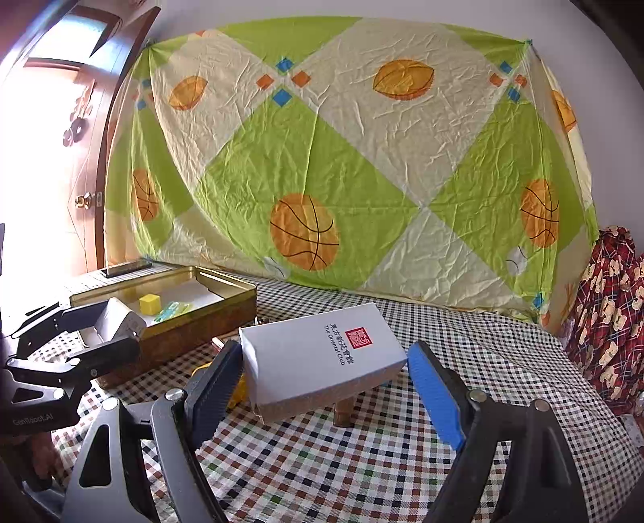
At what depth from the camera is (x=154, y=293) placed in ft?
1.271

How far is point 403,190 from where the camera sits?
453mm

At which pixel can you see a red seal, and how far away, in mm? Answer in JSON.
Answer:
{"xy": [359, 338], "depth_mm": 118}

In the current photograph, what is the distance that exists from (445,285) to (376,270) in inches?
6.00

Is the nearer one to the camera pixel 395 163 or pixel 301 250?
pixel 395 163

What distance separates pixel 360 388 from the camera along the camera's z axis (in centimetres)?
11.0

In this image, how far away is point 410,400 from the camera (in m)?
0.234

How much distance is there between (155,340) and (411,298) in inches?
18.67

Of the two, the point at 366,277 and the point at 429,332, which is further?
the point at 366,277

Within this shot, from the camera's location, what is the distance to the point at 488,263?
1.469 ft

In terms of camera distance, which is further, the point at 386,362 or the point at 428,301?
the point at 428,301

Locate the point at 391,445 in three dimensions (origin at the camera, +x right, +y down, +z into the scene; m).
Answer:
(0.058, 0.147, 0.174)

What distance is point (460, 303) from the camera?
48.0cm

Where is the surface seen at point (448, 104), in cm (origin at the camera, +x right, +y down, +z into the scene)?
(26.4, -37.0, 38.6)

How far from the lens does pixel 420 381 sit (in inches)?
3.79

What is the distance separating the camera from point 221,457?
0.143 metres

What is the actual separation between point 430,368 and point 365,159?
455 mm
